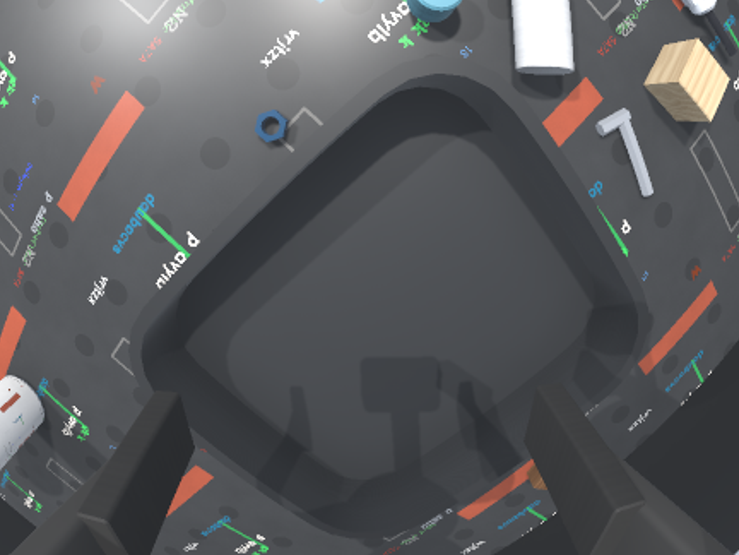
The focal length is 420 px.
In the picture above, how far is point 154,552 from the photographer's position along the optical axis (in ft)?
1.142

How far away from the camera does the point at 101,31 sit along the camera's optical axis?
192 mm

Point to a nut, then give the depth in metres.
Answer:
(262, 125), 0.215 metres

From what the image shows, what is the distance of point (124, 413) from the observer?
0.282m

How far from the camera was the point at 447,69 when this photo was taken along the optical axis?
0.162m

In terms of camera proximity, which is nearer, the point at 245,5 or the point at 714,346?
the point at 245,5

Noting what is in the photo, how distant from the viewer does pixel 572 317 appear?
0.862ft

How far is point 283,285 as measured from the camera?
0.812ft

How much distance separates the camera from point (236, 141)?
222mm

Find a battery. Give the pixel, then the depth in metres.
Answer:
[541, 17], 0.175 metres

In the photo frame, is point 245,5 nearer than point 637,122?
Yes

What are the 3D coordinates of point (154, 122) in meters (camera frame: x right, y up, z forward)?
(-0.127, 0.090, 0.215)

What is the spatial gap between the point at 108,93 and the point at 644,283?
38.2 centimetres

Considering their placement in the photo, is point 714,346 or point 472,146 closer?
point 472,146

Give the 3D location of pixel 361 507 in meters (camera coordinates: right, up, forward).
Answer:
(-0.005, -0.167, 0.274)

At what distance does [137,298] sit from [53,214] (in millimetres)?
86

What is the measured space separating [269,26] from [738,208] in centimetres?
36.6

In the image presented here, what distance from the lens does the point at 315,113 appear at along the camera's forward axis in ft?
0.717

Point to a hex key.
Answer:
(630, 143)

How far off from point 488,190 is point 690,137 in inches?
6.53

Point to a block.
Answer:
(688, 81)
